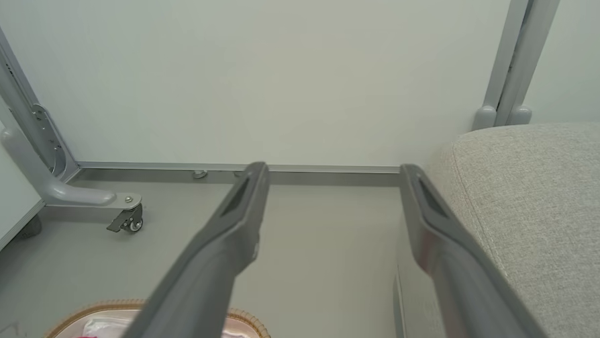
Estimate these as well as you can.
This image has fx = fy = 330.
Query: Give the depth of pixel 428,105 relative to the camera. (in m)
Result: 0.63 meters
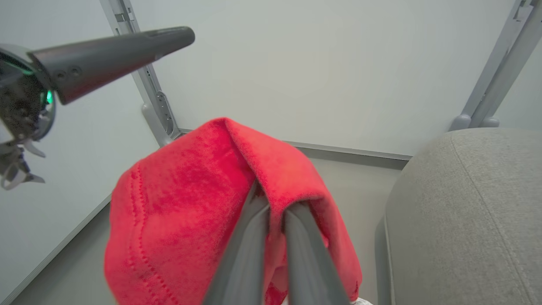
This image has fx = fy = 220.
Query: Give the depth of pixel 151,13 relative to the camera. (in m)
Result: 0.61 meters
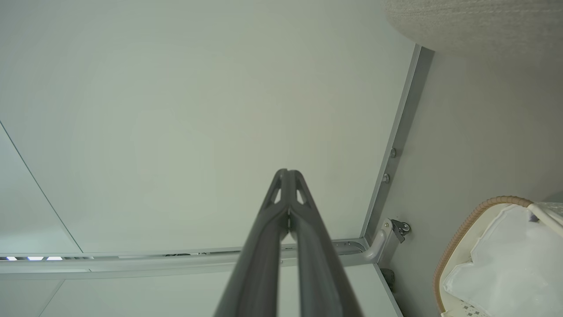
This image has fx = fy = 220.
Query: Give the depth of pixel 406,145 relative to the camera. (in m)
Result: 0.73 meters
